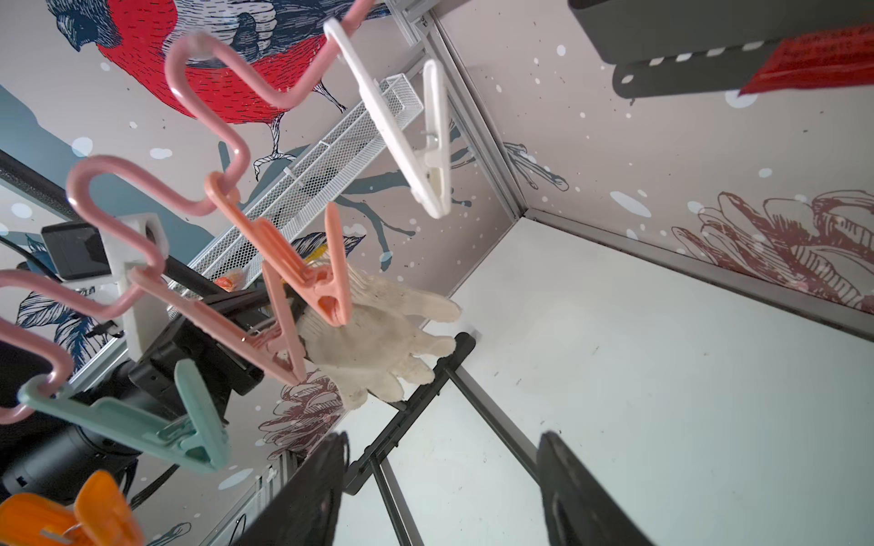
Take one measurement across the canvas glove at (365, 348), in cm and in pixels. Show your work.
Actual span ≈ 11.5 cm
Opposite edges: (332, 381), (424, 291)
Span in pixels = sqrt((424 - 332)^2 + (381 - 291)^2) = 129 px
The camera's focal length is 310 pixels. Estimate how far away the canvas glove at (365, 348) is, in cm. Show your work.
Distance = focal length * actual span / span in pixels = 310 * 11.5 / 129 = 27.6 cm
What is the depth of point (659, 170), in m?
0.400
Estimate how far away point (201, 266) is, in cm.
46.3
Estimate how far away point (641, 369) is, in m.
0.379
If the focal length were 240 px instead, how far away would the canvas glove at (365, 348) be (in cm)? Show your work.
Distance = focal length * actual span / span in pixels = 240 * 11.5 / 129 = 21.4 cm
